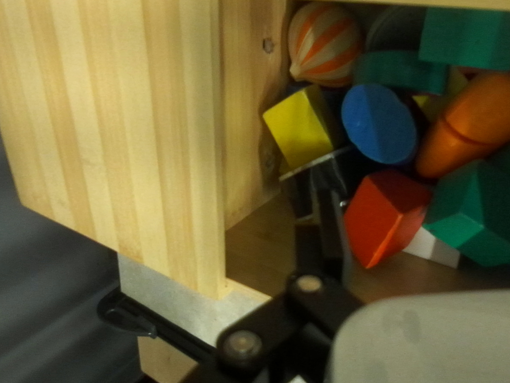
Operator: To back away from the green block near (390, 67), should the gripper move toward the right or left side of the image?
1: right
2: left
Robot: 2
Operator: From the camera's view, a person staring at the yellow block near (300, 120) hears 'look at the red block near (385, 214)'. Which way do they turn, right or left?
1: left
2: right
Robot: 2
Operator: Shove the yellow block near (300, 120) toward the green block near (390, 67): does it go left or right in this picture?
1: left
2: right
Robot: 2
